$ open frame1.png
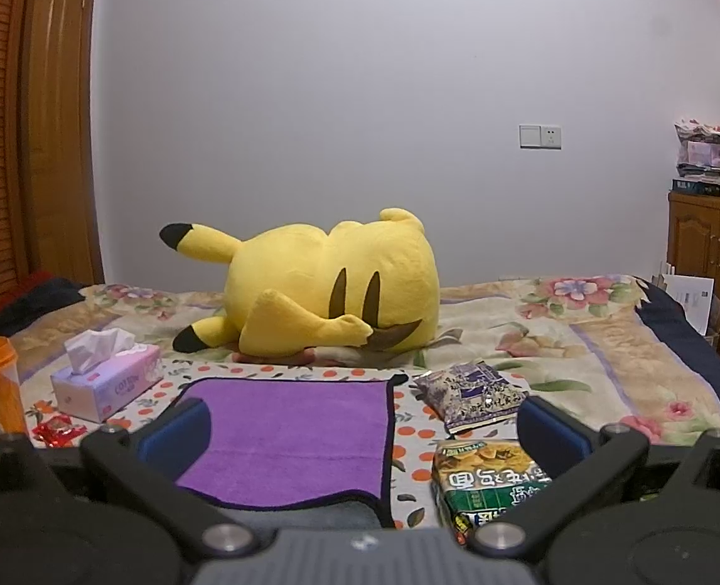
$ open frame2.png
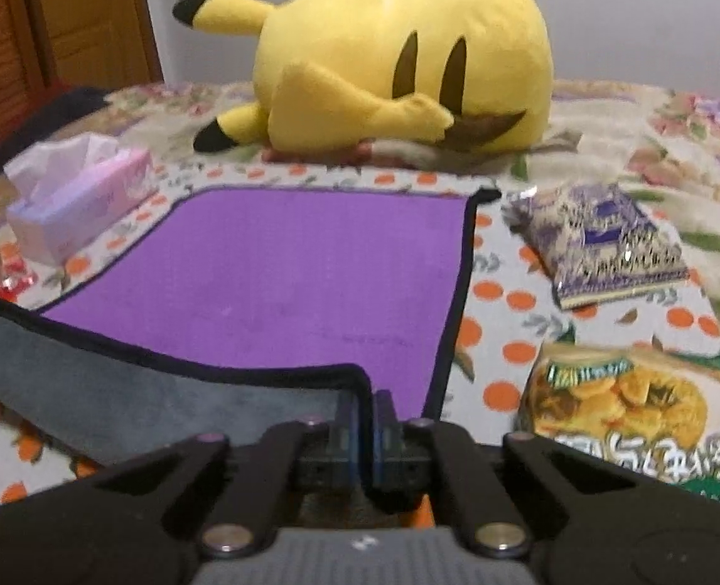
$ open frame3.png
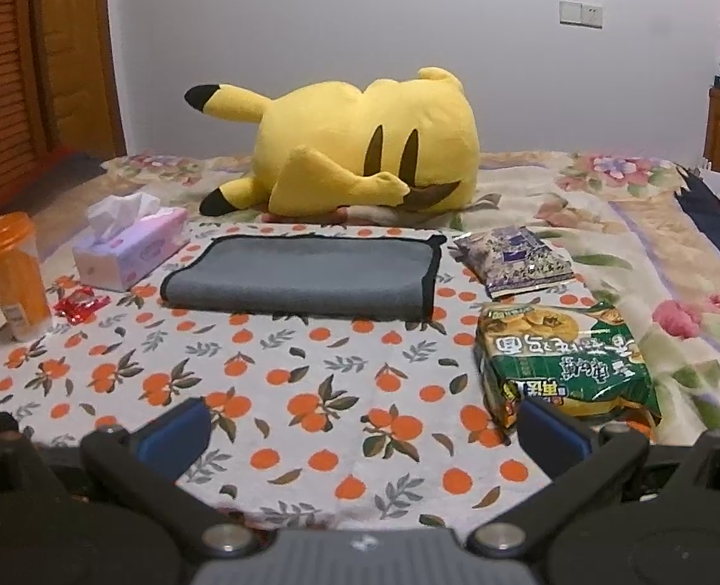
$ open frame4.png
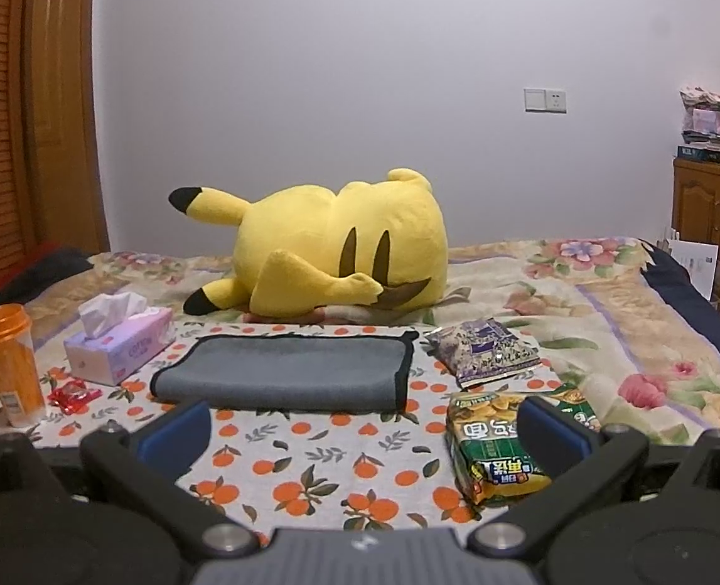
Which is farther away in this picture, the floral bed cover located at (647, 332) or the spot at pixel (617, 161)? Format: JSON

{"result": "spot at pixel (617, 161)"}

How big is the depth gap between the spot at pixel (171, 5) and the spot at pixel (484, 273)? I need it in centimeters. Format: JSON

{"result_cm": 71}

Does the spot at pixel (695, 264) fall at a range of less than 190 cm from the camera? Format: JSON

{"result": true}

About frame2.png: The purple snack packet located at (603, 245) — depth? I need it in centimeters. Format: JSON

{"result_cm": 29}

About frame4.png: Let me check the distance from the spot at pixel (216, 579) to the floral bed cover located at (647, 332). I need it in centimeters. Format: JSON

{"result_cm": 77}

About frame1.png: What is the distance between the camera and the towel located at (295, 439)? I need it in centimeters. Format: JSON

{"result_cm": 50}

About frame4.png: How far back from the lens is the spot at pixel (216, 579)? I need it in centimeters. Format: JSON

{"result_cm": 5}

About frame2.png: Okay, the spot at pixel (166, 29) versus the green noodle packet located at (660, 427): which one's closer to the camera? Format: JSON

{"result": "green noodle packet located at (660, 427)"}

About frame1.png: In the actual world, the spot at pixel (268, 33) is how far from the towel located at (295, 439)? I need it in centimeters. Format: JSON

{"result_cm": 175}

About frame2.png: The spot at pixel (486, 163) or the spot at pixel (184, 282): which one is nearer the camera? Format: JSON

{"result": "spot at pixel (184, 282)"}

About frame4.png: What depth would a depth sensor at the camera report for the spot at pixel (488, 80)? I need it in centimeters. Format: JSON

{"result_cm": 162}

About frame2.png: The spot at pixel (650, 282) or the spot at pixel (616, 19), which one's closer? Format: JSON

{"result": "spot at pixel (650, 282)"}

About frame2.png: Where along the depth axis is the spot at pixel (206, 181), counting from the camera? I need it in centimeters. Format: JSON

{"result_cm": 50}

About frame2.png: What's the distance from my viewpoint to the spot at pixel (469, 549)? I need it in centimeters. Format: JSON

{"result_cm": 5}

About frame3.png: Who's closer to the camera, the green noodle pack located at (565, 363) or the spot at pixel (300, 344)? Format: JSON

{"result": "green noodle pack located at (565, 363)"}

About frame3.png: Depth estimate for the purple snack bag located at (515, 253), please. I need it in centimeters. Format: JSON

{"result_cm": 52}

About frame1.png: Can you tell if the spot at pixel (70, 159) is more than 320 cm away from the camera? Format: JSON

{"result": false}

